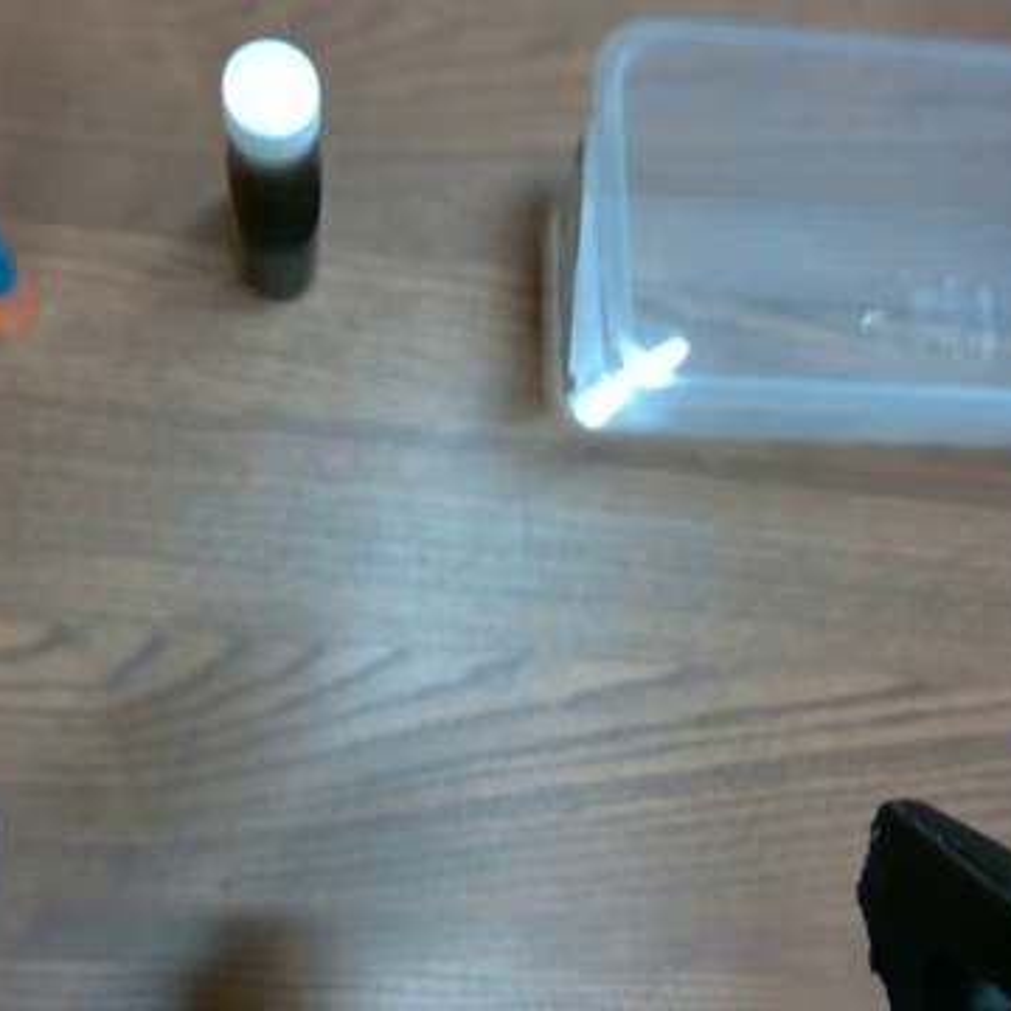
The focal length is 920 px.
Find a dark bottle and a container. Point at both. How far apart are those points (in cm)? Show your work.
Dark bottle: pixel (268, 80), depth ~ 27.5 cm
Container: pixel (905, 240), depth ~ 42.5 cm
Offset across the image ~ 27.3 cm
Depth offset = 42.5 - 27.5 = 15.0 cm
Straight-line distance = sqrt(offset across the image**2 + depth offset**2) = sqrt(27.3**2 + 15.0**2) = 31.1 cm
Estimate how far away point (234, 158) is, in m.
0.293
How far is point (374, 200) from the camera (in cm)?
39.3
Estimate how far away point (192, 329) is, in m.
0.373
